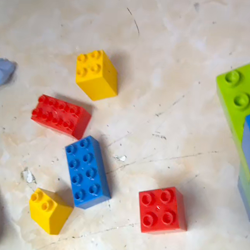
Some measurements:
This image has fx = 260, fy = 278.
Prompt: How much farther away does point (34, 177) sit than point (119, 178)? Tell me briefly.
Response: Looks like 4.1 centimetres.

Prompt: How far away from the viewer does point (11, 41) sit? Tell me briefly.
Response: Roughly 42.0 centimetres.

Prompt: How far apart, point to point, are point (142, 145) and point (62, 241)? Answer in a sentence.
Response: They're about 12.5 centimetres apart.

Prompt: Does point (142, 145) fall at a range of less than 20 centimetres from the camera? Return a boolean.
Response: False

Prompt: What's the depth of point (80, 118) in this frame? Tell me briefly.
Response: 29.6 centimetres, roughly.

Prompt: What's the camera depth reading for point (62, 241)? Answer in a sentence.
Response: I'd say 26.5 centimetres.

